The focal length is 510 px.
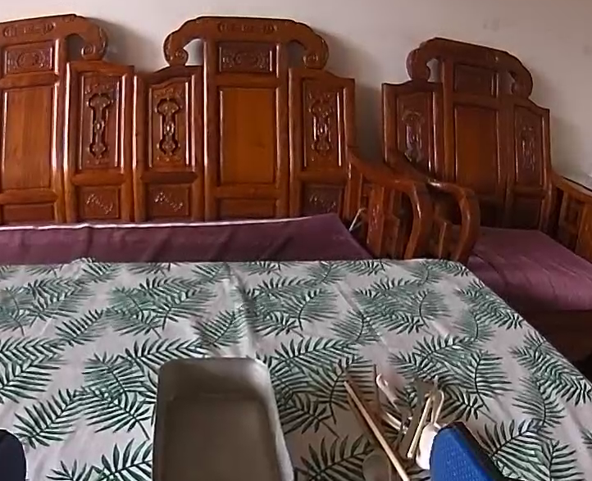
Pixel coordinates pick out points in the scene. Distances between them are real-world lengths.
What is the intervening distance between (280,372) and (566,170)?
1783 millimetres

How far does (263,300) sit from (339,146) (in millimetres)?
911

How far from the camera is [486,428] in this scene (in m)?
0.545

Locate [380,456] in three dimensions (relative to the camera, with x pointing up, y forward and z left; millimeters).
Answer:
(-219, 480, -91)

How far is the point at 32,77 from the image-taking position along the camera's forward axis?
1393 mm

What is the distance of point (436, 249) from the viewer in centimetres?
129.1

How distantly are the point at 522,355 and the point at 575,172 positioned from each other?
152.8cm

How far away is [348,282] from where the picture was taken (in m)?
0.909

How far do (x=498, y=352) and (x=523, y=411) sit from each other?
148 mm

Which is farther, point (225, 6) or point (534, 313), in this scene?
point (225, 6)

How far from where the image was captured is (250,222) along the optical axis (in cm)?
151.9

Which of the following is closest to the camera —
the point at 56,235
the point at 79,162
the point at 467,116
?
the point at 56,235

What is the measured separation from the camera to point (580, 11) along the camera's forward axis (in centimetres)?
171.0

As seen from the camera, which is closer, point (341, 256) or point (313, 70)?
point (341, 256)

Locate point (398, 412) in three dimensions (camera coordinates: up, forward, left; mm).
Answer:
(-197, 558, -124)

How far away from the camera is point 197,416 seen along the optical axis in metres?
0.524

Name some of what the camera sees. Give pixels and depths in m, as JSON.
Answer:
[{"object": "purple cushion", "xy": [86, 243], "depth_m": 1.289}]

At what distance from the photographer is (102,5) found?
142.2cm
